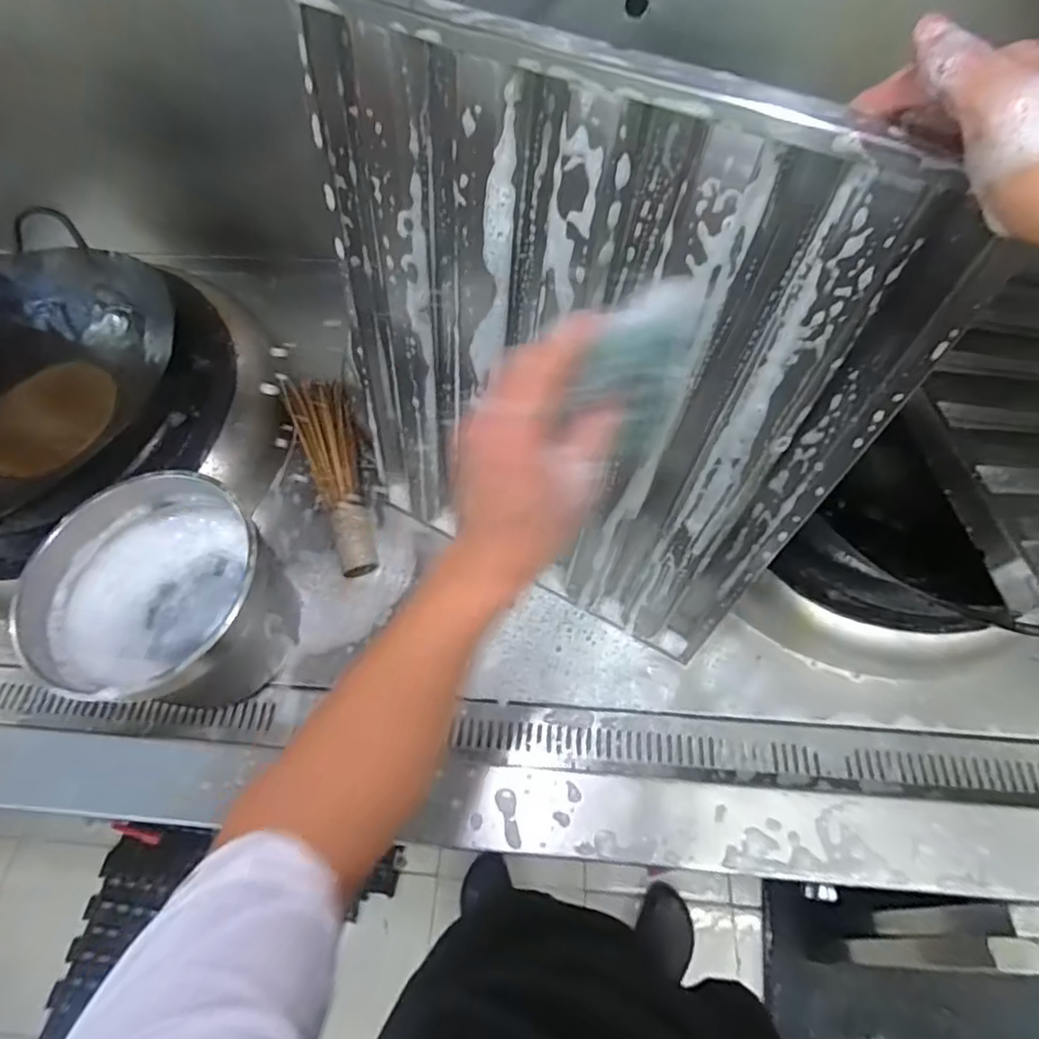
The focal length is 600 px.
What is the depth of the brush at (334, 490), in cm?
82.3
